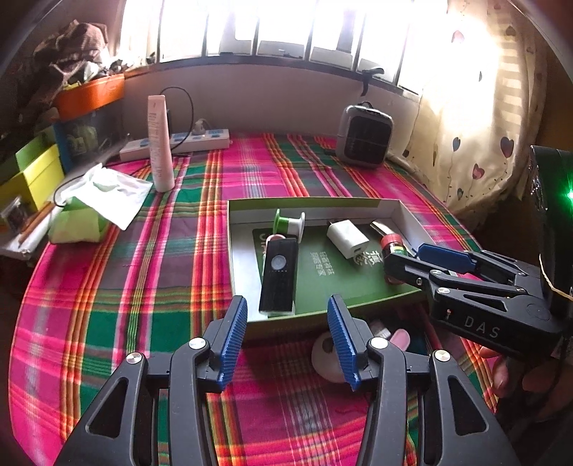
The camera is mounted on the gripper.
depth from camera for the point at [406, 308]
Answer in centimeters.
20.2 cm

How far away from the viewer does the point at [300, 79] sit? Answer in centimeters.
46.5 cm

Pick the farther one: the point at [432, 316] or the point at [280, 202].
the point at [280, 202]

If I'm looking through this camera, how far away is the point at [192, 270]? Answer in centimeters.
20.4 cm

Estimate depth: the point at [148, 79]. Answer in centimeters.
39.4 cm

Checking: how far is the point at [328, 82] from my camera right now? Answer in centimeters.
47.4 cm

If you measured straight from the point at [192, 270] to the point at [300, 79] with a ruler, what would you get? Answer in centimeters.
54.5 cm

